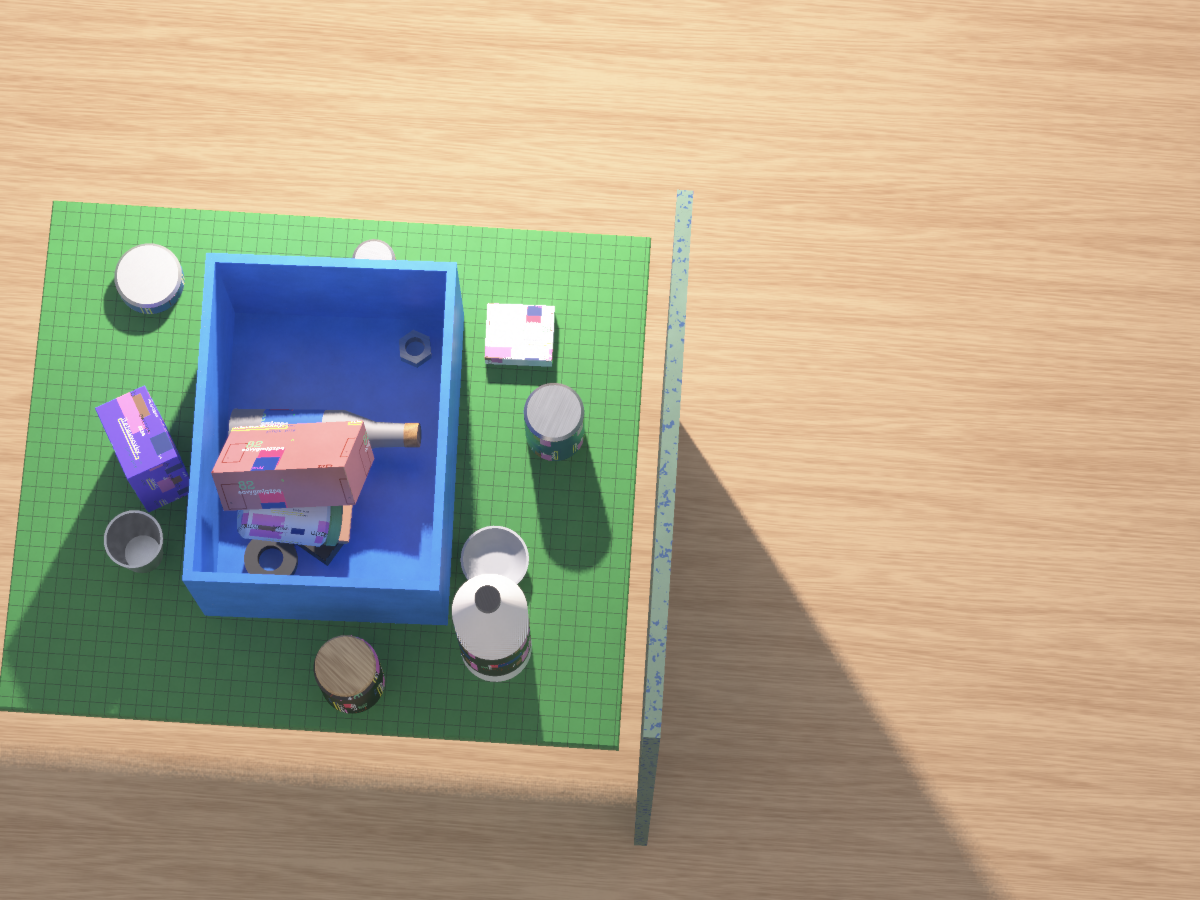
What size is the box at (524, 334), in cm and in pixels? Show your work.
True size ≈ 8.4 cm
Endpoints: (486, 333), (553, 336)
Apparent size = √((553 - 486)² + (336 - 333)²) = 67 px
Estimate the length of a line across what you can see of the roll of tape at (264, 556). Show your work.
True size ≈ 6.5 cm
Endpoints: (244, 556), (297, 558)
Apparent size = √((297 - 244)² + (558 - 556)²) = 53 px
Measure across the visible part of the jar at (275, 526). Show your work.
True size ≈ 12.5 cm
Endpoints: (237, 526), (341, 526)
Apparent size = 341 - 237 = 104 px
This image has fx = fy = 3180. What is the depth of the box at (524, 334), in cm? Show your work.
Depth = focal length × true size / apparent size = 3180 × 8.4 / 67 = 398.7 cm
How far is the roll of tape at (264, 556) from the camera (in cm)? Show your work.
Depth = focal length × true size / apparent size = 3180 × 6.5 / 53 = 390.0 cm
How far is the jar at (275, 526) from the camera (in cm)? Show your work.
Depth = focal length × true size / apparent size = 3180 × 12.5 / 104 = 382.2 cm
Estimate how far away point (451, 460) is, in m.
3.866
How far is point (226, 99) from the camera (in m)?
5.061
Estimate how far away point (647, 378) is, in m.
4.951
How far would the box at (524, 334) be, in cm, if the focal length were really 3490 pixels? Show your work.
Depth = focal length × true size / apparent size = 3490 × 8.4 / 67 = 437.6 cm
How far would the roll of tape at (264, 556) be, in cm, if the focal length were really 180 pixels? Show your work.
Depth = focal length × true size / apparent size = 180 × 6.5 / 53 = 22.1 cm
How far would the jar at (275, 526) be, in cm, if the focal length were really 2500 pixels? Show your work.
Depth = focal length × true size / apparent size = 2500 × 12.5 / 104 = 300.5 cm
